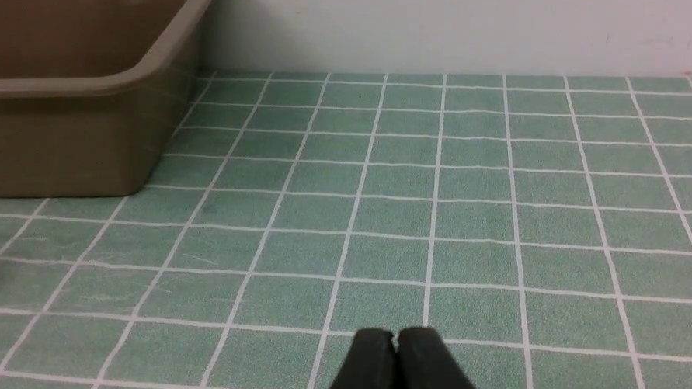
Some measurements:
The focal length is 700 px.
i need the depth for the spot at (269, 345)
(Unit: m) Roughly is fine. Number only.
0.34
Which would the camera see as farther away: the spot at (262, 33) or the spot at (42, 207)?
spot at (262, 33)
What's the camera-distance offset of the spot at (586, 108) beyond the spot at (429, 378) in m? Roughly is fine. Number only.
0.44
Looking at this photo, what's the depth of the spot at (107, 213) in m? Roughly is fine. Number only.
0.44
